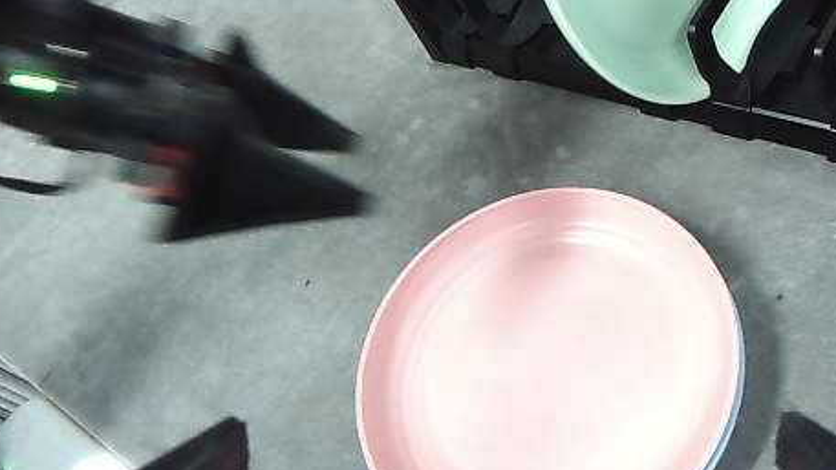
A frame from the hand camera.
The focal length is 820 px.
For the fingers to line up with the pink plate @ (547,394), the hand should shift 2 cm to the right.
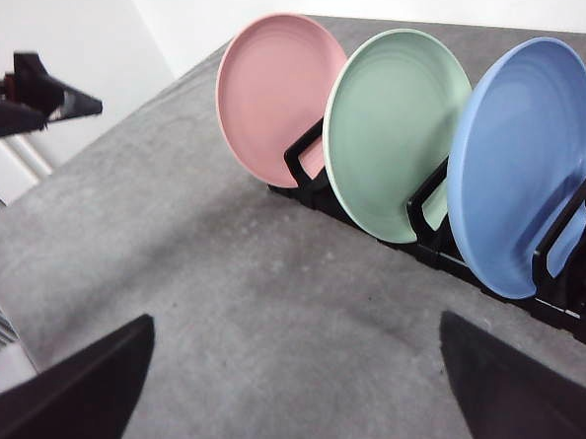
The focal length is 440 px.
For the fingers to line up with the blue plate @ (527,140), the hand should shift 19 cm to the right.
